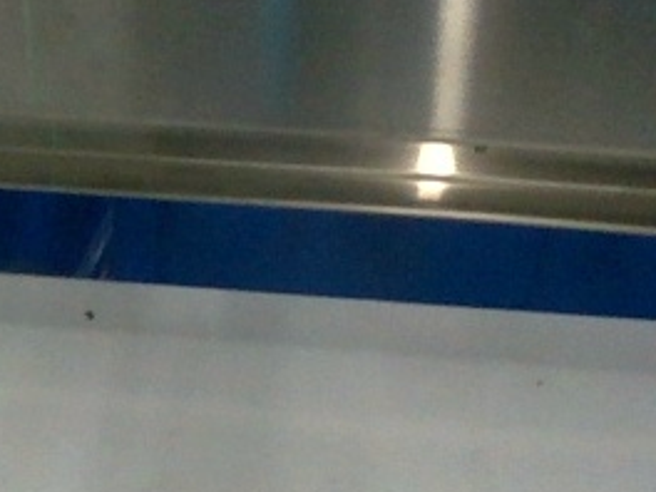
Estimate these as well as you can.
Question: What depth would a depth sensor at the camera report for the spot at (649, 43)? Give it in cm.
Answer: 35.9 centimetres

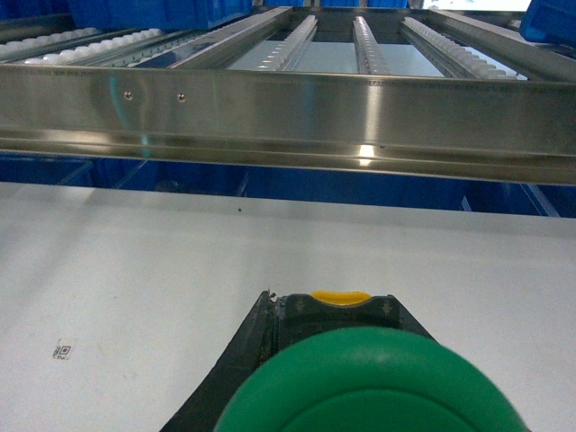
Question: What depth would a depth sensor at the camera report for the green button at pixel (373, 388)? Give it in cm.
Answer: 6.6 centimetres

